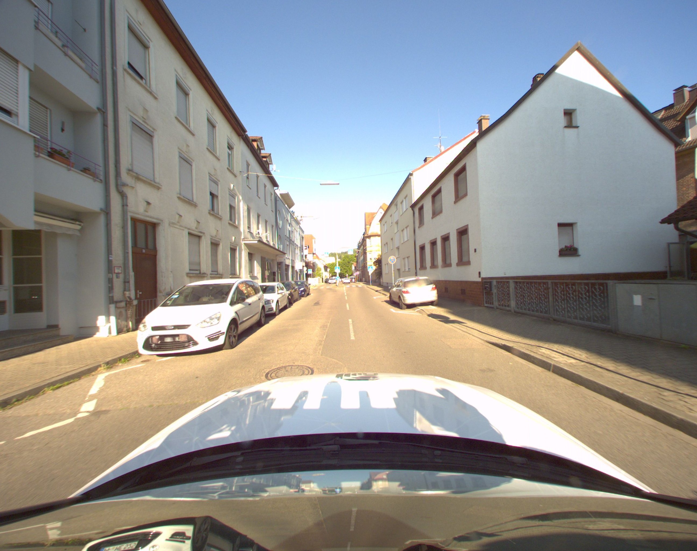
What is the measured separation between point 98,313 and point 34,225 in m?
2.85

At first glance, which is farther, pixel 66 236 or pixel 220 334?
pixel 66 236

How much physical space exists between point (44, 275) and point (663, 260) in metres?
23.3

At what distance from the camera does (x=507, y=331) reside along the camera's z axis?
6757mm

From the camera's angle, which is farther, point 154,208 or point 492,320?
point 154,208

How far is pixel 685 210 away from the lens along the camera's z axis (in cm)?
910

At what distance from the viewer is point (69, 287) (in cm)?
693

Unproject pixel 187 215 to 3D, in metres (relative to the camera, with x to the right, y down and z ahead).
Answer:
(-7.22, -2.51, 11.36)

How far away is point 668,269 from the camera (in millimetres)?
11804

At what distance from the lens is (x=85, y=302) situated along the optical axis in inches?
283

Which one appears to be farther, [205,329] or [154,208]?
[154,208]

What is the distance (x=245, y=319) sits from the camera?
23.0ft

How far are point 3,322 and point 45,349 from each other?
161 centimetres

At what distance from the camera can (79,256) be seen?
7167 mm

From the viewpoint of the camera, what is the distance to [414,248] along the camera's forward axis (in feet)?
71.5

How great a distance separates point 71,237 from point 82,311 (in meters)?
1.97

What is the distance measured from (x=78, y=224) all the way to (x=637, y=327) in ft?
43.9

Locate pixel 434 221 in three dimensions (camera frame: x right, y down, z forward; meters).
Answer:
(5.10, -3.28, 16.46)

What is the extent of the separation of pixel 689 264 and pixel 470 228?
12.9m

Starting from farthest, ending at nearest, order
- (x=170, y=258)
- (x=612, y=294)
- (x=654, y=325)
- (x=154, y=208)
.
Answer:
(x=170, y=258)
(x=154, y=208)
(x=612, y=294)
(x=654, y=325)

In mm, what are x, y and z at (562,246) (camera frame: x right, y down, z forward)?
(9366, -1225, 11702)

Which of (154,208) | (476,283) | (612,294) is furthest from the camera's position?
(476,283)

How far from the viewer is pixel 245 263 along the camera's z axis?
1801 cm
